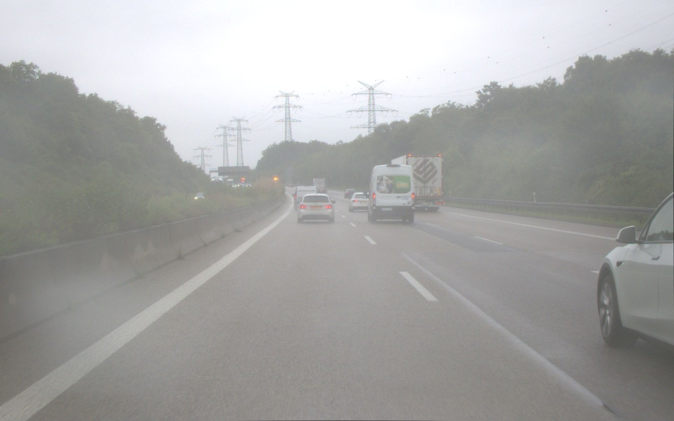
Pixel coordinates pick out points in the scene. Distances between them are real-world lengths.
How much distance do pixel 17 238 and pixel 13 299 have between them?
3.98 ft

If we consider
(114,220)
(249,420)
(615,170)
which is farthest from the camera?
(615,170)

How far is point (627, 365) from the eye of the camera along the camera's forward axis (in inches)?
413

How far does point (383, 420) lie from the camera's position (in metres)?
8.00

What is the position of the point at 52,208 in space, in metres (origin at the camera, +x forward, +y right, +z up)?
(17.37, -4.07, -0.03)

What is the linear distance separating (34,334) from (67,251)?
2729 mm

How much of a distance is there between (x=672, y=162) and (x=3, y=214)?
55.3 m

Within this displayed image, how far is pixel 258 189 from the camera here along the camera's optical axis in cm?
6260

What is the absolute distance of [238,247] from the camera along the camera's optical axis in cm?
3175

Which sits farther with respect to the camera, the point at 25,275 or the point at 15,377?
the point at 25,275

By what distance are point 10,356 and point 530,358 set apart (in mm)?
4753

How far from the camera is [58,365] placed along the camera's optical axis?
34.1 feet

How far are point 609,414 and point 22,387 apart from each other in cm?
449

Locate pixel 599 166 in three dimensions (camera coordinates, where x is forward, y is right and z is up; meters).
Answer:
(73.55, 16.16, 2.41)

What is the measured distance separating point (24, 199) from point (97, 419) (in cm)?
946

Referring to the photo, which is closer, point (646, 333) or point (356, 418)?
point (356, 418)

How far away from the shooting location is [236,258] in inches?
1062

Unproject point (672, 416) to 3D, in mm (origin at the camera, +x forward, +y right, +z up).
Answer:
(8107, 2273, -1413)

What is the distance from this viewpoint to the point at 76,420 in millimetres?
7995

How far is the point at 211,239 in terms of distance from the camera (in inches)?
1276

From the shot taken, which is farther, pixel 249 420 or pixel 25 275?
pixel 25 275

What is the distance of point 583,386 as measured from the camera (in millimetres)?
9395

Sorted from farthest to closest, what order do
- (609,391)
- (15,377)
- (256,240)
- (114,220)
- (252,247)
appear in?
(256,240) → (252,247) → (114,220) → (15,377) → (609,391)
